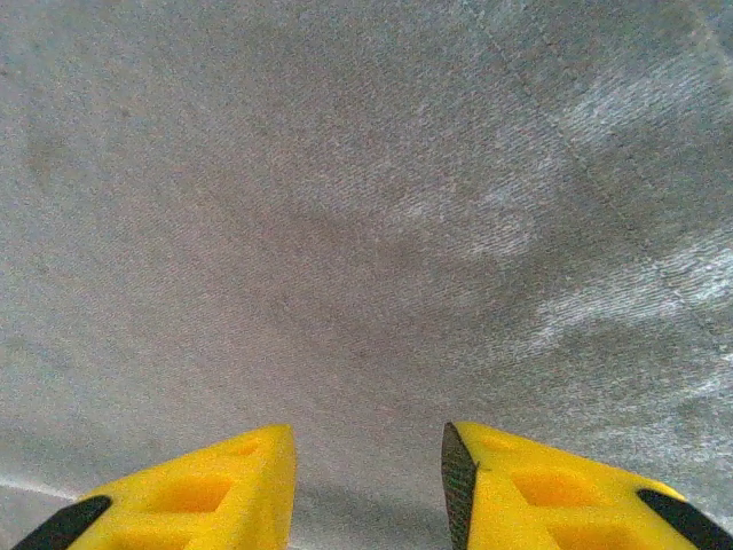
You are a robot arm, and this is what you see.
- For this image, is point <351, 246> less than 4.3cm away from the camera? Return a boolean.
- false
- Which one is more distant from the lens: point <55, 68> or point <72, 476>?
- point <72, 476>
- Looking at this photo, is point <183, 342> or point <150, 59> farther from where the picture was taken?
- point <183, 342>
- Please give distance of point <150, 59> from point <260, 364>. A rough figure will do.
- 8cm
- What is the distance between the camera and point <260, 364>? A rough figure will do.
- 12cm
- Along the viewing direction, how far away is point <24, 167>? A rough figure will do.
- 11cm
